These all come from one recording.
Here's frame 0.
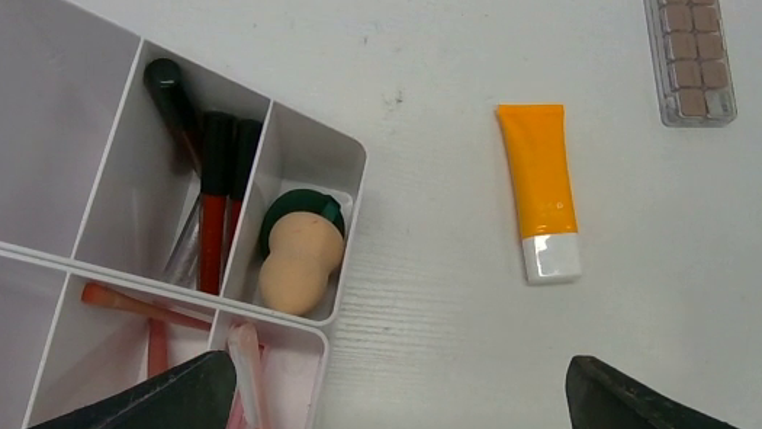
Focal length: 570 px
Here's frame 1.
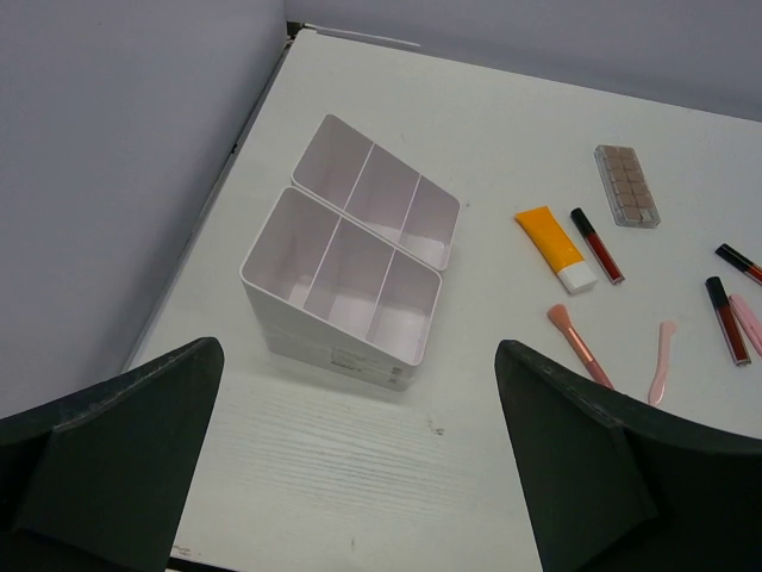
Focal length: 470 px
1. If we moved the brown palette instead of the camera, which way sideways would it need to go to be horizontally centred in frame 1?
Left
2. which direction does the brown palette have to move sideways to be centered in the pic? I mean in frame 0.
Left
